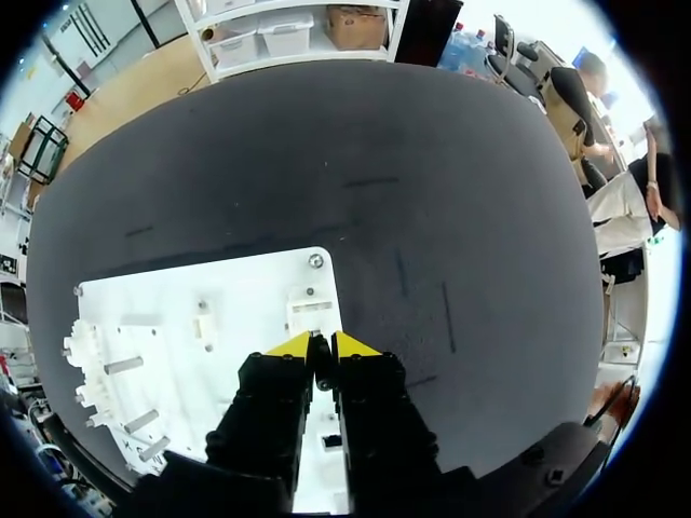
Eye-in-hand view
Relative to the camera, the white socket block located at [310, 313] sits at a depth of 0.125 m.
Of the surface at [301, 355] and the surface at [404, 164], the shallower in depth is the surface at [301, 355].
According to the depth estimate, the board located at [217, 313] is 0.141 m from the camera.
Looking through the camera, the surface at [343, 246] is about 0.160 m away.
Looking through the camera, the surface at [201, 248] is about 0.156 m away.
